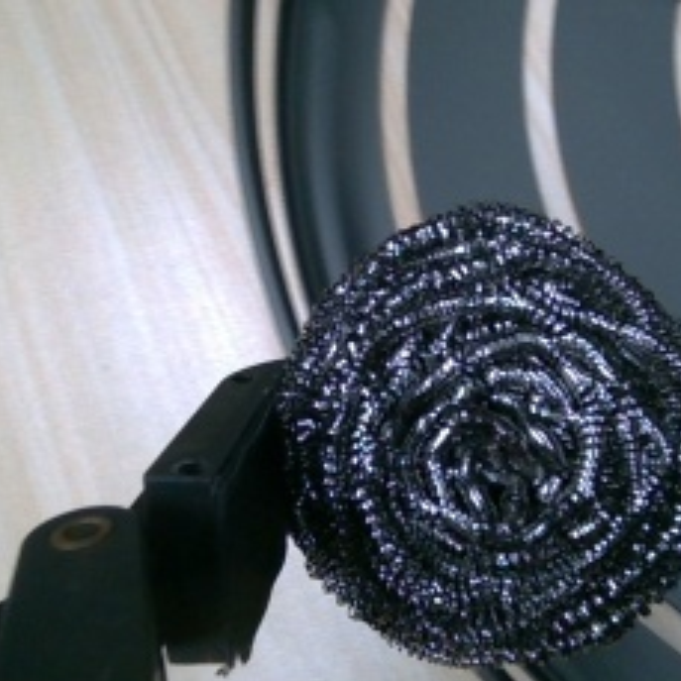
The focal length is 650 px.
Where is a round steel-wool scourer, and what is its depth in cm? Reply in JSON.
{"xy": [498, 405], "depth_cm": 6.4}
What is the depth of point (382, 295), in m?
0.068
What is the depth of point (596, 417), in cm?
6.3
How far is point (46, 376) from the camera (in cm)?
19.0
